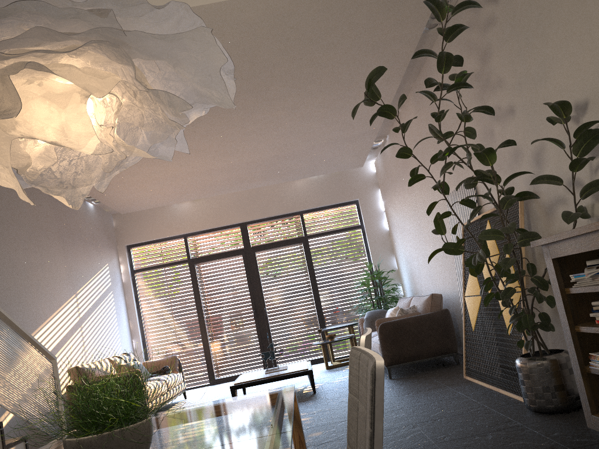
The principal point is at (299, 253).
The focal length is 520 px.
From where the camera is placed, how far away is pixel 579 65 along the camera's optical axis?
3199 millimetres

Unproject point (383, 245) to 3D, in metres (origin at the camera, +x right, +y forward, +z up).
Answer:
(1.60, 9.86, 0.15)

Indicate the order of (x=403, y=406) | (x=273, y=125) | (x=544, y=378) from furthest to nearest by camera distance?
(x=273, y=125)
(x=403, y=406)
(x=544, y=378)

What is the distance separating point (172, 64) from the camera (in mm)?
1454

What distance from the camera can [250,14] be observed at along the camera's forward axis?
414cm

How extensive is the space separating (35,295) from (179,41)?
19.5ft

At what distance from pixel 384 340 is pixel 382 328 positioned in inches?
5.6

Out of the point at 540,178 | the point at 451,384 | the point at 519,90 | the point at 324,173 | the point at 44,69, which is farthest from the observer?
the point at 324,173

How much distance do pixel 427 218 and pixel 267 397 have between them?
18.1ft

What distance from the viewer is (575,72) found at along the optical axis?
3.25m

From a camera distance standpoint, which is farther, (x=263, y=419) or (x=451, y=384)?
(x=451, y=384)

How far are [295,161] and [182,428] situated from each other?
6966 mm

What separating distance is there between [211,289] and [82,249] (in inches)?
102

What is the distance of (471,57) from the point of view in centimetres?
473

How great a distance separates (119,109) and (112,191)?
6972 millimetres

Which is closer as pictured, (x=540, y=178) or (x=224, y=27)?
(x=540, y=178)

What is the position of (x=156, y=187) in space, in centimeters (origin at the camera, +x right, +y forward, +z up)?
(-231, 835, 105)

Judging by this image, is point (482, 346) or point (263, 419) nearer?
point (263, 419)

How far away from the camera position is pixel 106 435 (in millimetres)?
1329

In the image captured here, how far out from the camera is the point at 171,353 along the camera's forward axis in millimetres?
9797

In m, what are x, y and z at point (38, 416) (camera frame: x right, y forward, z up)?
(-2.07, 4.12, -1.30)

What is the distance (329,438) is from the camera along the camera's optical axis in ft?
13.4

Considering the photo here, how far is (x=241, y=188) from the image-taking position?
9454mm
